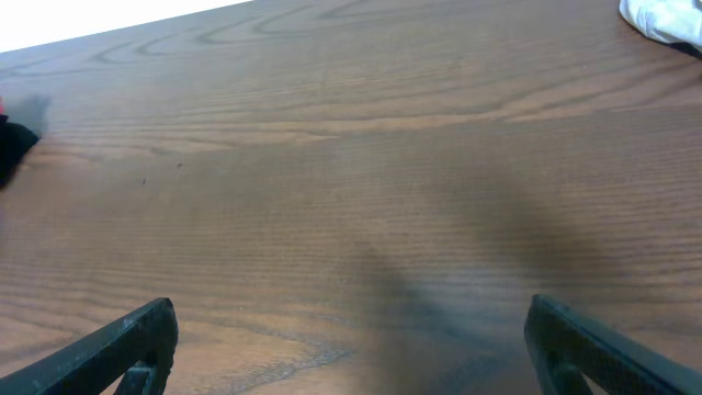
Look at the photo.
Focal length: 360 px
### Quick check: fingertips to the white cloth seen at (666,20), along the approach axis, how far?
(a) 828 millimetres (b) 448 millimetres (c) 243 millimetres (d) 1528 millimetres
c

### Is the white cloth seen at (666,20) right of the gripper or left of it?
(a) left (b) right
b

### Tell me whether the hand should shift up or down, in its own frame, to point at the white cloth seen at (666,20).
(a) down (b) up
b

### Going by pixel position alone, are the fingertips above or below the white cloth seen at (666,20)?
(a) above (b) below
b

